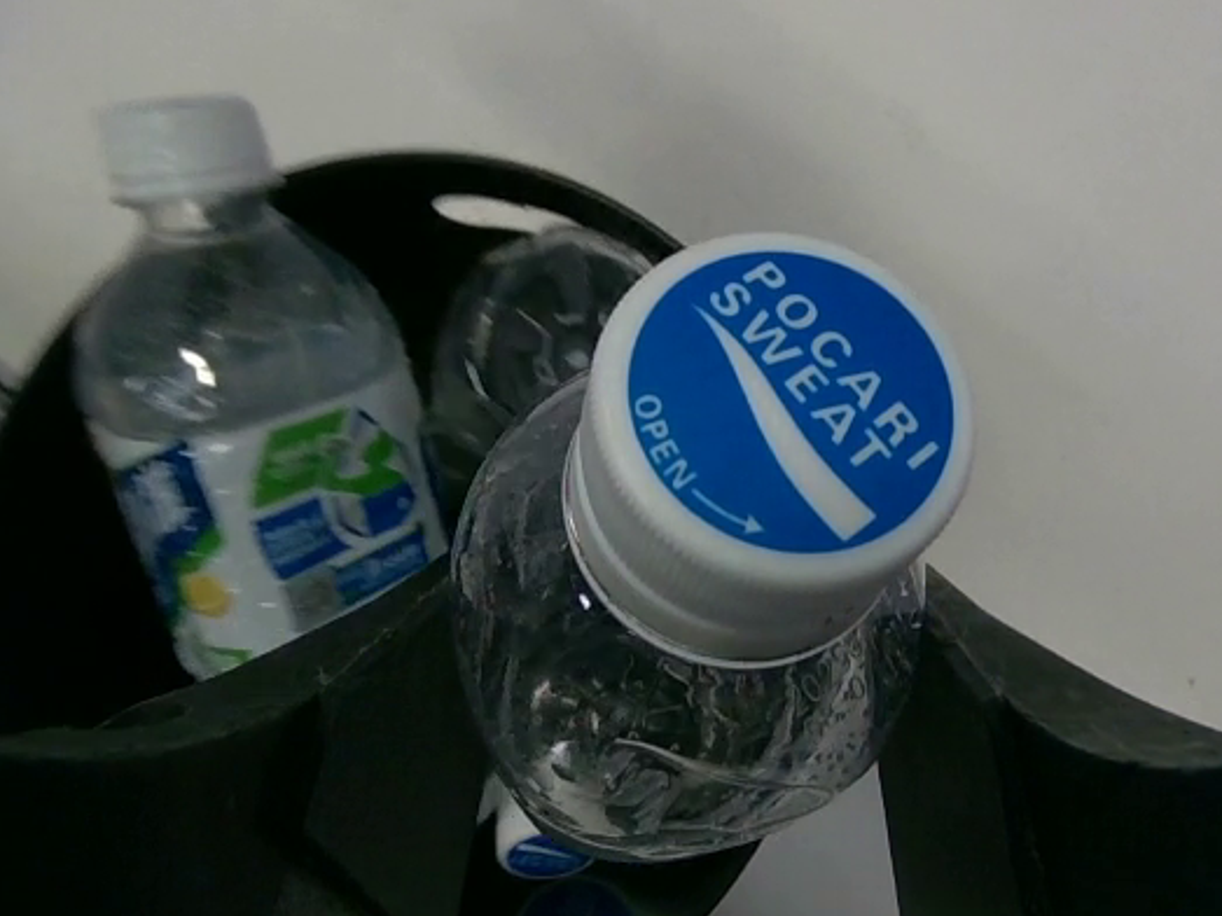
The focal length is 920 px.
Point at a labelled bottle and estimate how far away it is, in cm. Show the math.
Pixel: (258, 442)
Endpoints: (85, 421), (383, 304)
Size in pixels = sqrt((383 - 85)^2 + (421 - 304)^2) = 320 px
Real size ≈ 6.3 cm
Distance = focal length * real size / size in pixels = 920 * 6.3 / 320 = 18.1 cm
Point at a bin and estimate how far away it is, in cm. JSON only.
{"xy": [12, 512], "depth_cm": 20.5}
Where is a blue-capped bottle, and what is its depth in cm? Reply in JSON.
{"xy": [772, 442], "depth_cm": 7.6}
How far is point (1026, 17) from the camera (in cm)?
46.9
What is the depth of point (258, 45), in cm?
47.7
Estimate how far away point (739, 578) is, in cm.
7.3
